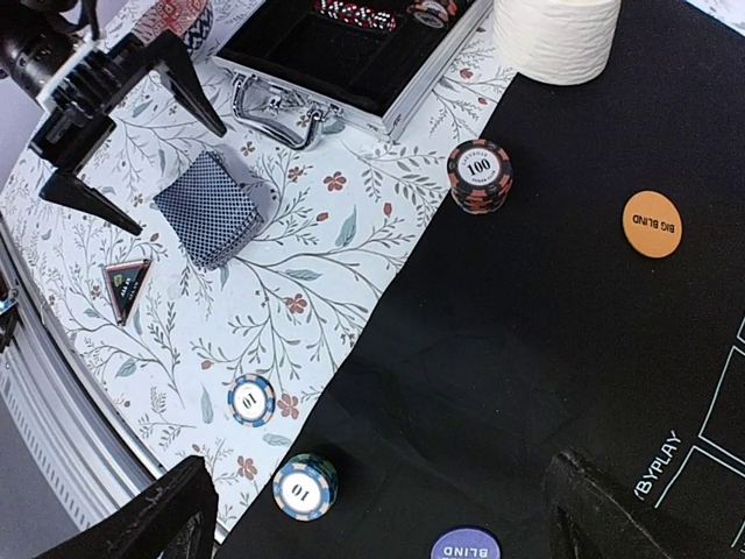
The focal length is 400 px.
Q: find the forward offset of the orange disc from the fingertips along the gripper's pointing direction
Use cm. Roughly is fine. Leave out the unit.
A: 16
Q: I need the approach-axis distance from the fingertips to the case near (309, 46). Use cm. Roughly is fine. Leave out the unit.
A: 32
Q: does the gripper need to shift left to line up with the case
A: Yes.
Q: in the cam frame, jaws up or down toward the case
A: up
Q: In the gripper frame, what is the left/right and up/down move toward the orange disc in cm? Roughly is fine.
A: right 19, up 2
